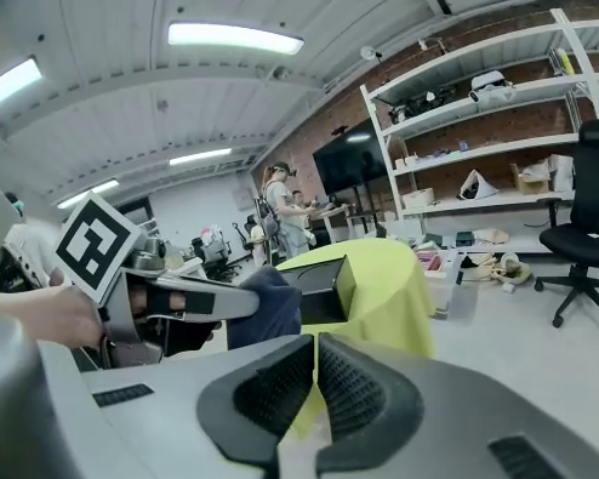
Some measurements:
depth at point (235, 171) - 5.7 m
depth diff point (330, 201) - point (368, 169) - 0.9 m
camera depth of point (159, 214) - 4.7 m
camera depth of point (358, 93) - 2.3 m
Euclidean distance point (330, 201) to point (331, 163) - 0.7 m
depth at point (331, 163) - 2.6 m
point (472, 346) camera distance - 0.7 m
